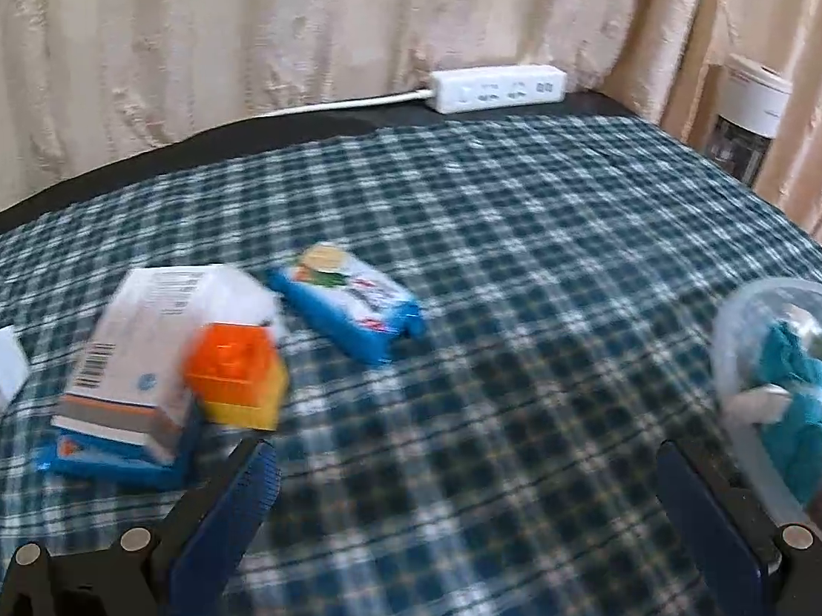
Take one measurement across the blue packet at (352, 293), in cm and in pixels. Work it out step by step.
Physical size: about 4.7 cm
Edge pixels: (322, 334), (373, 267)
Size in the image = sqrt((373 - 322)^2 + (334 - 267)^2) = 84 px
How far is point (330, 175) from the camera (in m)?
0.368
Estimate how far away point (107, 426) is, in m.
0.140
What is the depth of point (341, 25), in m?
0.401
